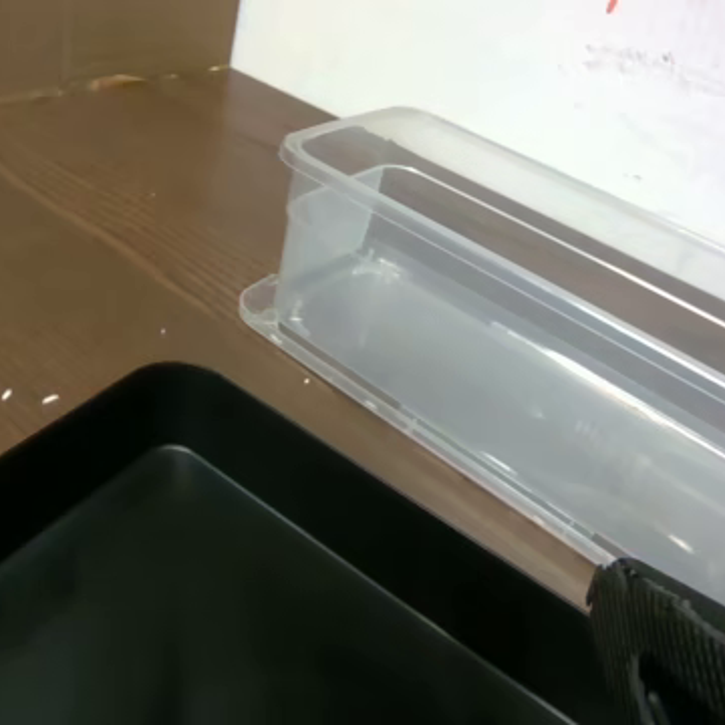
> How far is it, along the gripper's heading, from the fingertips to the black tray seen at (228, 585) (millimetres)?
108 mm
> By how much, and which way, is the black tray seen at (228, 585) off to the side of the gripper (millimetres)?
left by 21 mm
